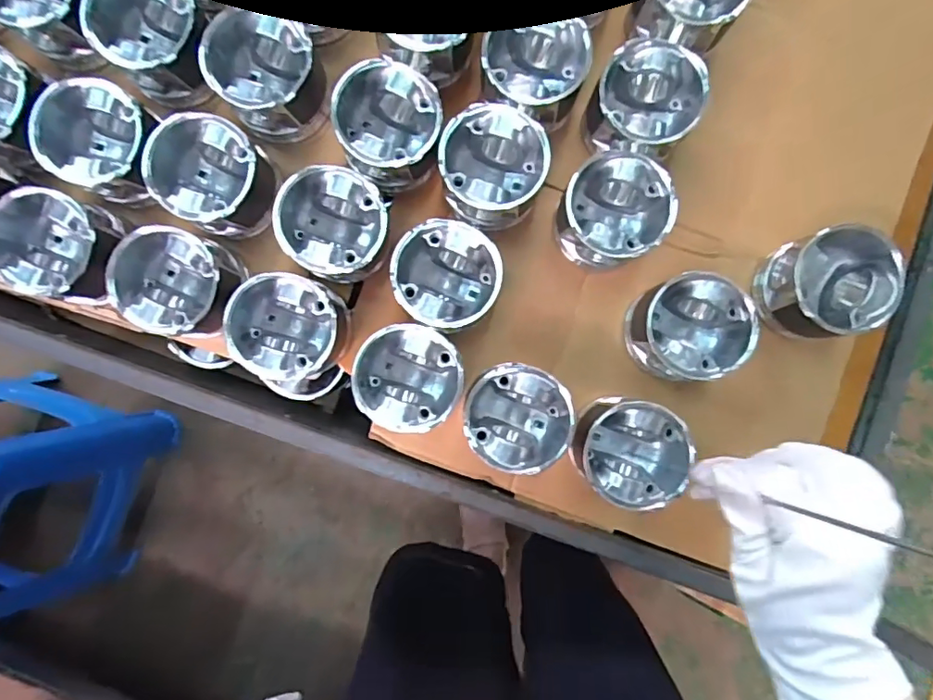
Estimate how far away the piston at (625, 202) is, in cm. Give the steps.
Endpoints: (557, 210), (678, 210)
True size ≈ 11.3 cm
Apparent size = 678 - 557 = 121 px
Focal length ≈ 550 px
Depth = focal length × true size / apparent size = 550 × 11.3 / 121 = 51.4 cm
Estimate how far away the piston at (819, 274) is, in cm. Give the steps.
Endpoints: (753, 281), (905, 281)
True size ≈ 13.9 cm
Apparent size = 905 - 753 = 152 px
Depth = focal length × true size / apparent size = 550 × 13.9 / 152 = 50.3 cm
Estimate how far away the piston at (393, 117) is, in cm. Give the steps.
Endpoints: (388, 57), (388, 193)
True size ≈ 12.6 cm
Apparent size = 193 - 57 = 136 px
Depth = focal length × true size / apparent size = 550 × 12.6 / 136 = 51.0 cm
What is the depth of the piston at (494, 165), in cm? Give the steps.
Endpoints: (494, 102), (494, 230)
True size ≈ 11.9 cm
Apparent size = 230 - 102 = 128 px
Depth = focal length × true size / apparent size = 550 × 11.9 / 128 = 51.1 cm
